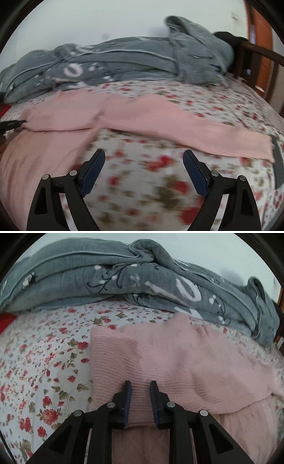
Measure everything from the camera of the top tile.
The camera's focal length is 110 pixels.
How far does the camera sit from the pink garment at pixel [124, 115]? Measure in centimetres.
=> 22.3
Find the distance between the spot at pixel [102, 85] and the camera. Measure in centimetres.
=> 38.7
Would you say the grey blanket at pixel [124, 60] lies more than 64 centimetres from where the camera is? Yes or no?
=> No.
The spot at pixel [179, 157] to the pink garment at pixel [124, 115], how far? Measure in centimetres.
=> 13.8
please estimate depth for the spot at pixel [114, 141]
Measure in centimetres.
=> 16.3
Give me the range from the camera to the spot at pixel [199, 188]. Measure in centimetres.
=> 6.6
